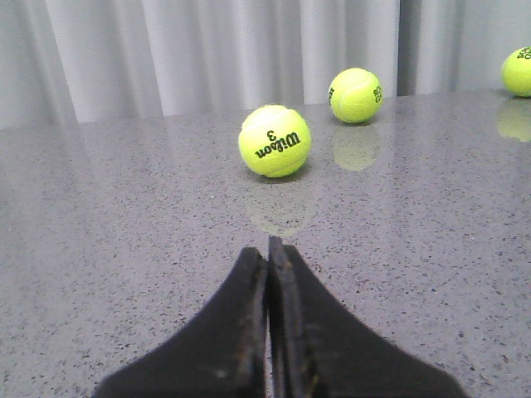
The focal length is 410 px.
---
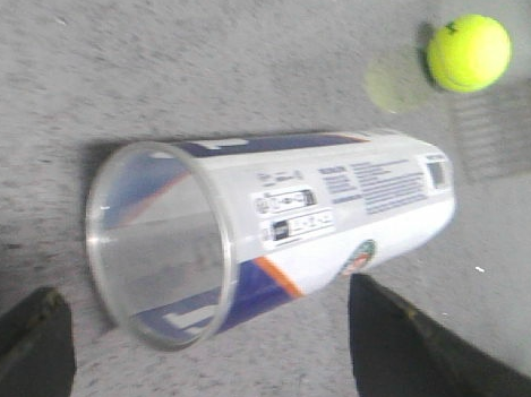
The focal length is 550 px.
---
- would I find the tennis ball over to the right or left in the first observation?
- Right
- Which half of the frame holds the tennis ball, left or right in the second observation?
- Right
